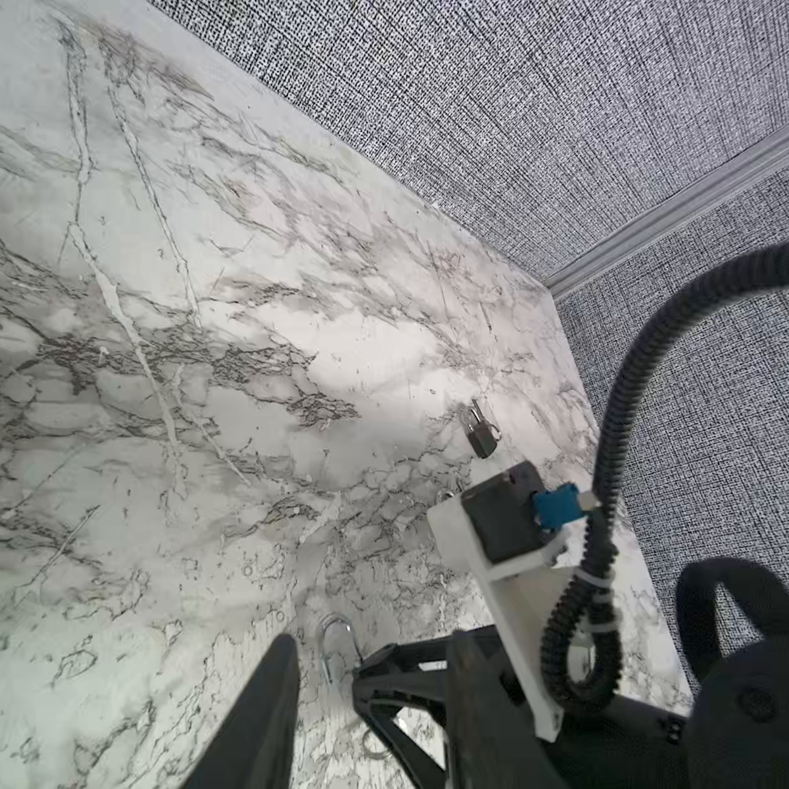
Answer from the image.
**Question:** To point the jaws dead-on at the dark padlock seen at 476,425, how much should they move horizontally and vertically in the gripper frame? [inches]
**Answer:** right by 4.6 in / down by 5.4 in

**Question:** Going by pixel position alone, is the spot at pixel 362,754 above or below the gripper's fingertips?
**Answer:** below

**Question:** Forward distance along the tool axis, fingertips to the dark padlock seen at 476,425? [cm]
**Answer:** 34.0 cm

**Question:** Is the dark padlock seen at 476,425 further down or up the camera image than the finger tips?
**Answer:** up

